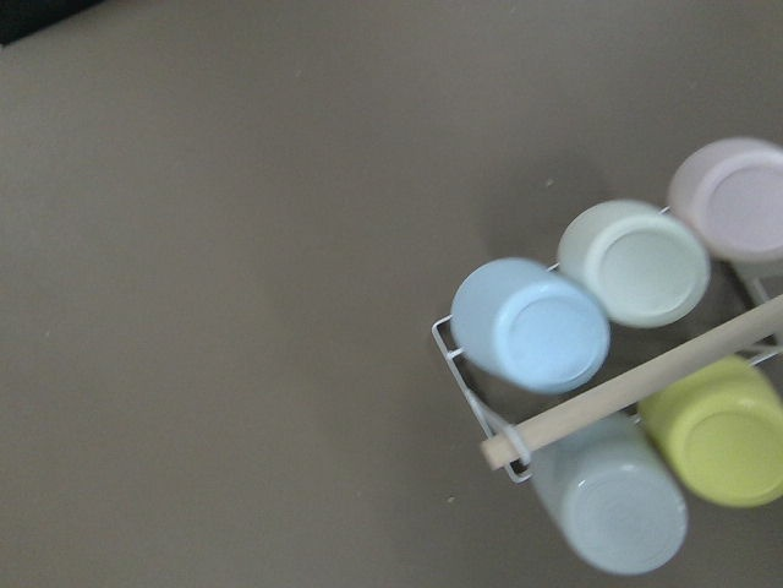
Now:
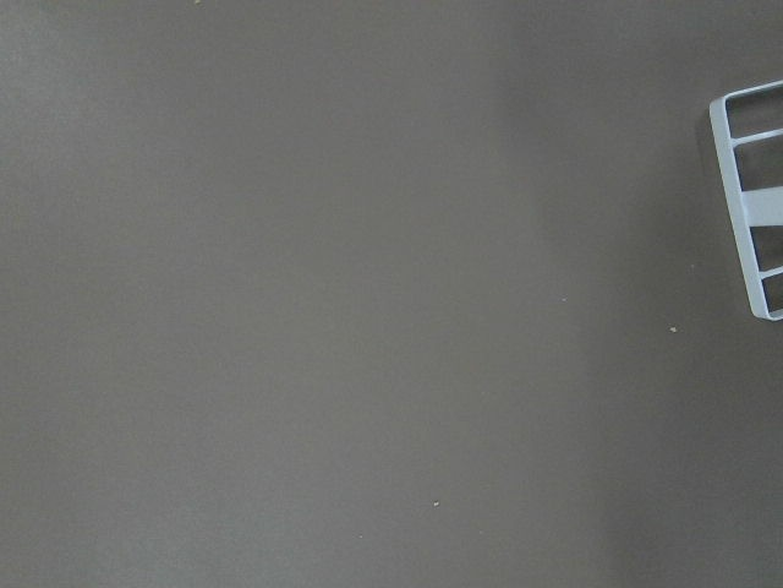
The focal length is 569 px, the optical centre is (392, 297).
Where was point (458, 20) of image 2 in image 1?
[231, 308]
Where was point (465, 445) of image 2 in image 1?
out of view
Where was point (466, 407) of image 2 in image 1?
out of view
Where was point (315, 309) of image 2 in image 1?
[166, 544]
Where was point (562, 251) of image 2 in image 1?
[345, 461]
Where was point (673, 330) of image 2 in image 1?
[448, 504]
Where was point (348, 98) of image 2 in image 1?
[163, 381]
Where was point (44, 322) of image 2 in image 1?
out of view
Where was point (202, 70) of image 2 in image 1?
[56, 383]
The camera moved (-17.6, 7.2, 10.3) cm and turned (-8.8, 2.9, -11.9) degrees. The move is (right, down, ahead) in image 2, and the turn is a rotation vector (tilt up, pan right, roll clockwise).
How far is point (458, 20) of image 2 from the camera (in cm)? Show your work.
Match in image 1: (231, 308)
Lens distortion: small
With the camera's turn undone = (231, 308) rotated by (8.8, -2.9, 11.9) degrees = (208, 183)
Disparity in x = 208 - 458 = -250 px
Pixels from centre = 208 - 392 = -184 px
Depth = (focal length * move right - pixels from centre * move ahead) / disparity = (569 * (-17.6) - (-184) * 10.3) / (-250) = (-10014.4 - (-1895.2)) / (-250) = -8119.2 / (-250) = 32.5 cm
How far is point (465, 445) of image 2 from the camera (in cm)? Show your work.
Match in image 1: out of view, so can't triangulate
Estimated depth ~ 34.6 cm
